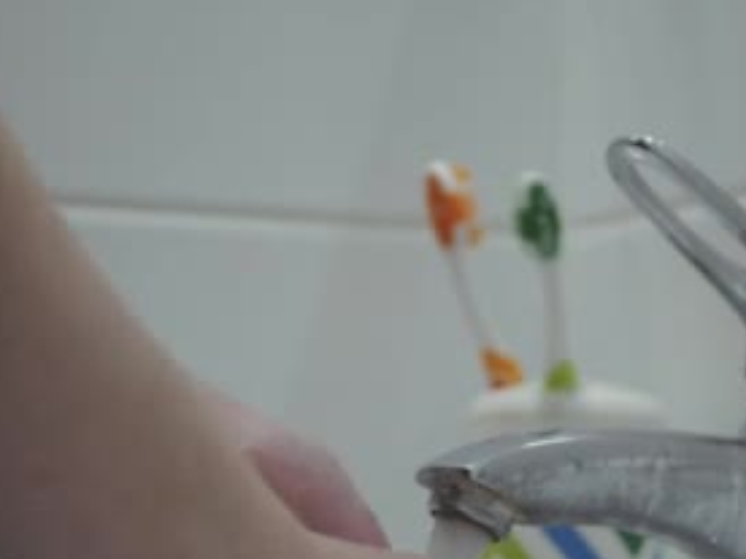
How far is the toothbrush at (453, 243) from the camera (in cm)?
75.9
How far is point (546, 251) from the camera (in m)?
0.723
